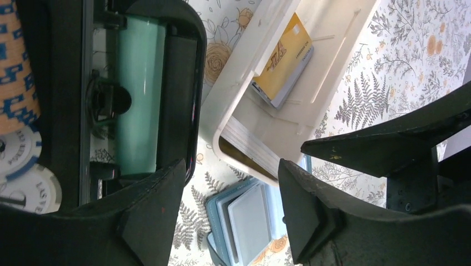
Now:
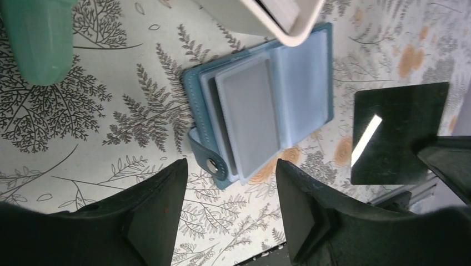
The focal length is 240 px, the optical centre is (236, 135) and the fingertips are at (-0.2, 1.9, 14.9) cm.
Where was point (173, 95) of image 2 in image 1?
[198, 214]
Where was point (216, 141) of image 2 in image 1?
[225, 242]
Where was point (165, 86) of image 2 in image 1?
[194, 209]
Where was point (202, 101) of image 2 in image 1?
[217, 217]
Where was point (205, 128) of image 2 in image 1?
[218, 233]
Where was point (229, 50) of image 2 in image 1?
[237, 180]
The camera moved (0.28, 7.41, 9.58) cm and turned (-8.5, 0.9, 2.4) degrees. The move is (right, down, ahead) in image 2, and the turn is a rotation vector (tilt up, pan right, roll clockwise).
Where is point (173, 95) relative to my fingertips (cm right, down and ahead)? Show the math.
Match in image 1: (198, 214)
Lens distortion: small
Corrected for the turn = (198, 214) rotated by (8.5, -0.9, -2.4) degrees = (198, 178)
Parallax in y = 178 - 95 = 83 px
Pixels from centre = 178 - 135 = 43 px
Depth = (focal length × move down - pixels from centre × move ahead) / parallax = (240 × 7.41 - 43 × 9.58) / 83 = (1778.4 - 411.94) / 83 = 1366.46 / 83 = 16.5 cm
Right of the camera = (x - centre x) × depth / focal length = (173 - 236) × 16.5 / 240 = -4.3 cm
Down from the camera = (y - centre y) × depth / focal length = (95 - 135) × 16.5 / 240 = -2.8 cm
Offset = (right, down, depth) - fingertips = (-4.3, -2.8, 16.5) - (-0.2, 1.9, 14.9) = (-4.1, -4.7, 1.6) cm
Would closing now pinch that exact spot? no
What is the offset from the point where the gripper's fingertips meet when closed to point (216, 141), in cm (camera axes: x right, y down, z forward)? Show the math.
Match in image 1: (225, 242)
Lens distortion: small
Corrected for the turn = (225, 242) rotated by (8.5, -0.9, -2.4) degrees = (225, 202)
Parallax in y = 202 - 141 = 61 px
Pixels from centre = 202 - 135 = 67 px
Depth = (focal length × move down - pixels from centre × move ahead) / parallax = (240 × 7.41 - 67 × 9.58) / 61 = (1778.4 - 641.86) / 61 = 1136.54 / 61 = 18.6 cm
Right of the camera = (x - centre x) × depth / focal length = (216 - 236) × 18.6 / 240 = -1.6 cm
Down from the camera = (y - centre y) × depth / focal length = (141 - 135) × 18.6 / 240 = 0.5 cm
Offset = (right, down, depth) - fingertips = (-1.6, 0.5, 18.6) - (-0.2, 1.9, 14.9) = (-1.4, -1.4, 3.7) cm
Would closing now pinch that exact spot? no
